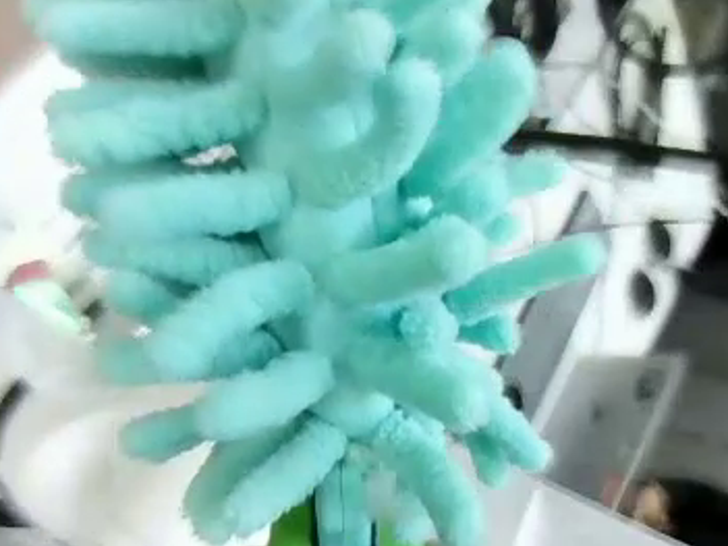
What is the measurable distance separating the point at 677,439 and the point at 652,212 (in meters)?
1.628

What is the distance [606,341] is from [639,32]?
1.668 ft

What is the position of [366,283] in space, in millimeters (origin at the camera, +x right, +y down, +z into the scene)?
(0, 1, 102)

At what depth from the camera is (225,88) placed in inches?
3.87

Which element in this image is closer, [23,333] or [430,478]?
[430,478]

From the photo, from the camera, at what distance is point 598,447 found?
3.249ft

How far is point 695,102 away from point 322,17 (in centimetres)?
140.5

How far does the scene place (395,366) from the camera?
0.104m

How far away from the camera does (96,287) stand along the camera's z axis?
658mm

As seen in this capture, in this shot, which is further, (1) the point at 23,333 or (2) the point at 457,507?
(1) the point at 23,333

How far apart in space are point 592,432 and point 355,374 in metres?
0.995

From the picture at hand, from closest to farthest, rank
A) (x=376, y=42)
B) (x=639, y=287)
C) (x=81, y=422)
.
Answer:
1. (x=376, y=42)
2. (x=81, y=422)
3. (x=639, y=287)

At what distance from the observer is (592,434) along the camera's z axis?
102.2 centimetres

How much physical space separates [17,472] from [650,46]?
108.9 cm

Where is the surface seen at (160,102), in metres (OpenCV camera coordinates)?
(-0.027, -0.023, 0.097)

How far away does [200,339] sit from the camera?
0.318 ft

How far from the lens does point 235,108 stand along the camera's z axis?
98 millimetres

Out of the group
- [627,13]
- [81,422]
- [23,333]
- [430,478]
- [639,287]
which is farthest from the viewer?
[639,287]

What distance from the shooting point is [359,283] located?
103 millimetres

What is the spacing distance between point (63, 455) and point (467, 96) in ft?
1.256

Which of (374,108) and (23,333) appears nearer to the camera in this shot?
(374,108)

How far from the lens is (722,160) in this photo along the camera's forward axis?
20.01 inches

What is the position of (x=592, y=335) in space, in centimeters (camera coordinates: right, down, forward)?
(36.6, 9.7, 116.8)
